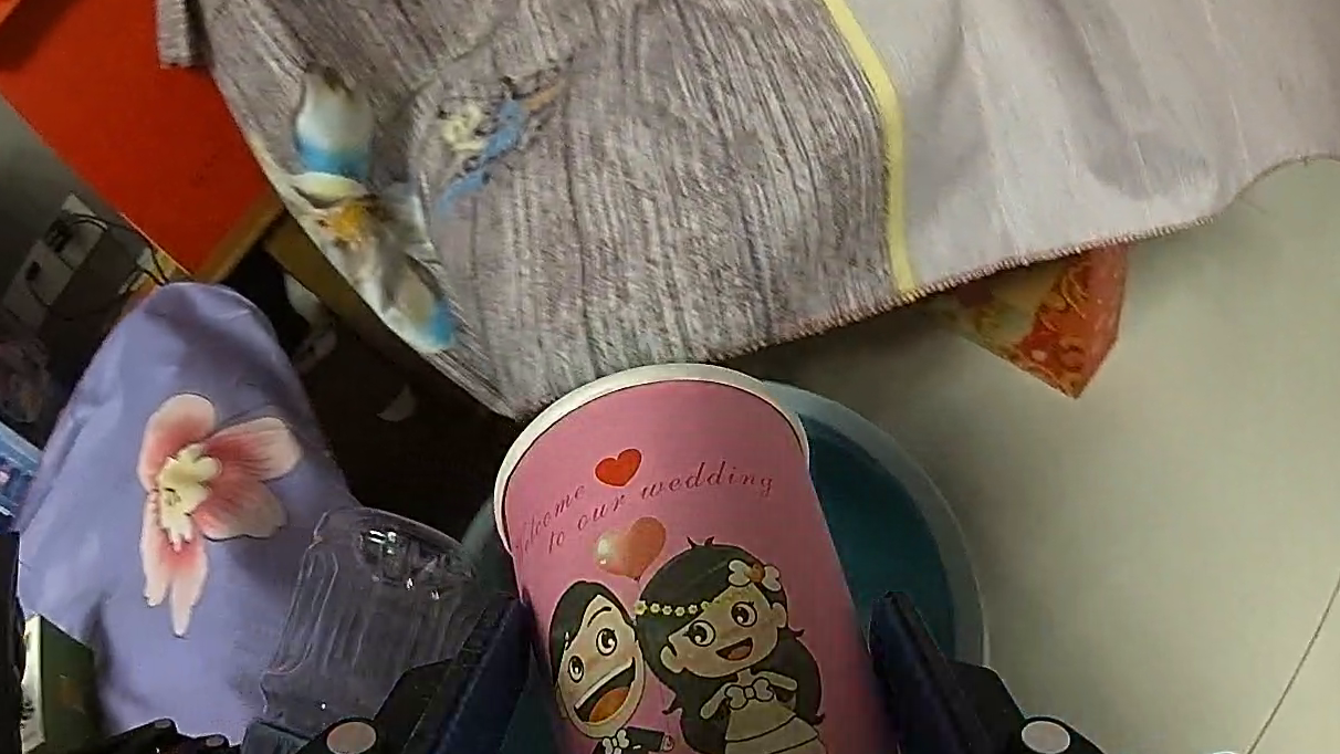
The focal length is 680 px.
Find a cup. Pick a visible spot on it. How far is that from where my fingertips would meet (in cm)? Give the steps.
Where the fingertips would meet: pixel (705, 622), depth ≈ 12.9 cm
Cup: pixel (724, 744), depth ≈ 9.2 cm
Forward = object depth − fingertip depth = 9.2 − 12.9 = -3.7 cm
Right of the fingertips ≈ 0.2 cm
Down from the fingertips ≈ 0.9 cm
Distance = √(forward² + right² + down²) = √((-3.7)² + 0.2² + 0.9²) = 3.8 cm
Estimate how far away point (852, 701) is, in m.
0.100
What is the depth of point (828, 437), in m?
0.279
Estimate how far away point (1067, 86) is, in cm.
30.1
